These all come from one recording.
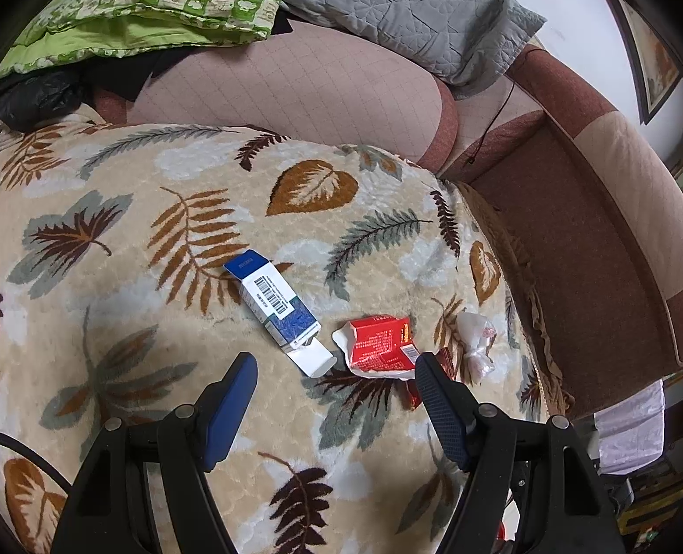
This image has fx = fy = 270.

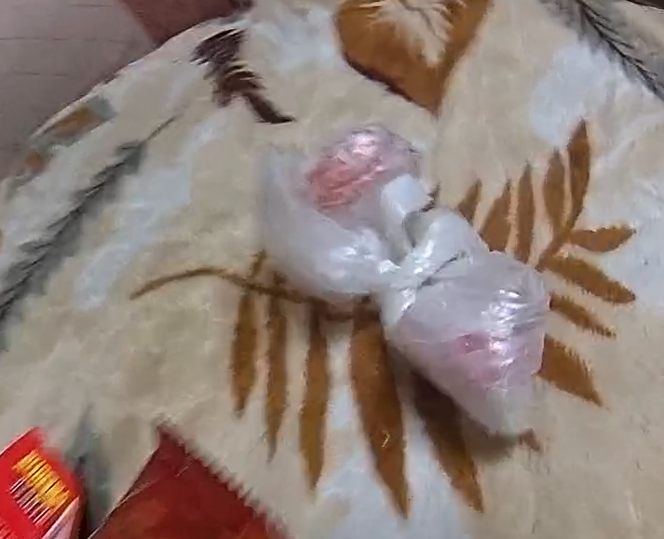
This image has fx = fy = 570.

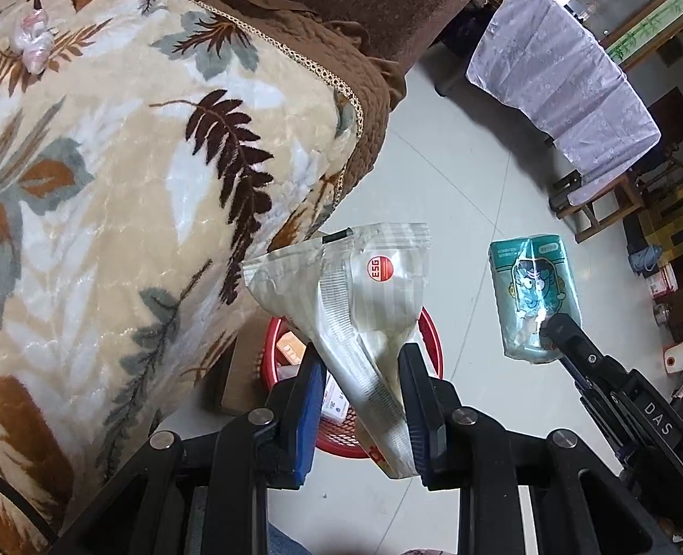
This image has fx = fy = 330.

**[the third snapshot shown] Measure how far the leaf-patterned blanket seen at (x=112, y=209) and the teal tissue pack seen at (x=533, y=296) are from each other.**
26.9 cm.

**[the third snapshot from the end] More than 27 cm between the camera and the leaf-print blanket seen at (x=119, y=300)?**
No.

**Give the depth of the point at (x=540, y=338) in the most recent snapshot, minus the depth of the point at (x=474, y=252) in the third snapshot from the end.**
-30.3 cm.

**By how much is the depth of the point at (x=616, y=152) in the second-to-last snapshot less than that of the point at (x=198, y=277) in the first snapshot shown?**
5.6 cm.

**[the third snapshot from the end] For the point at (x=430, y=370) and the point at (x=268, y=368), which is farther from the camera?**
The point at (x=268, y=368).

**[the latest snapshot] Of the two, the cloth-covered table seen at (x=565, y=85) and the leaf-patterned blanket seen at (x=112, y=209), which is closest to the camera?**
The leaf-patterned blanket.

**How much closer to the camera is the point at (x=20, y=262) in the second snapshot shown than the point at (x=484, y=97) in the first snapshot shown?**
23.2 cm.

